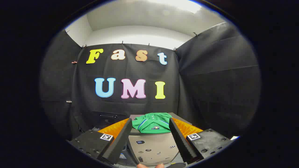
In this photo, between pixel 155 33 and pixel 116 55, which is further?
pixel 155 33

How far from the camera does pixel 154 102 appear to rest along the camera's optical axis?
3.610ft

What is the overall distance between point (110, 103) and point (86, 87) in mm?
466

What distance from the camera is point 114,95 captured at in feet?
3.111

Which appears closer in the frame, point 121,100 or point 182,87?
point 121,100

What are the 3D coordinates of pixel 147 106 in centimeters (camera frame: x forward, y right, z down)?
(105.8, -6.1, 31.2)

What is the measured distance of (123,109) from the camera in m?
0.953

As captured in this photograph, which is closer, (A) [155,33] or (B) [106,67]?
(B) [106,67]

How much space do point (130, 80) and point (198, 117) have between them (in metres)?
1.081

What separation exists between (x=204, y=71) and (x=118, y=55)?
1242mm

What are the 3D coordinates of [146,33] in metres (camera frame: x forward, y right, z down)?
(1.321, -0.108, -1.423)

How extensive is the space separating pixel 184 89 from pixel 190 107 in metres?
0.313

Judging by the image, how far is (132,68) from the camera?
3.587 ft

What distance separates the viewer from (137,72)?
1108 mm

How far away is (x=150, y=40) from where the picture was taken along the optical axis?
129.8 centimetres

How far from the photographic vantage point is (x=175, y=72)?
1.263 meters

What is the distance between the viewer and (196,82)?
2.705 feet

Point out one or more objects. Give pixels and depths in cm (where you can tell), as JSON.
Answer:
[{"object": "washing machine", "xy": [152, 147]}, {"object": "green shirt", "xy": [152, 123], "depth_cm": 35.9}]
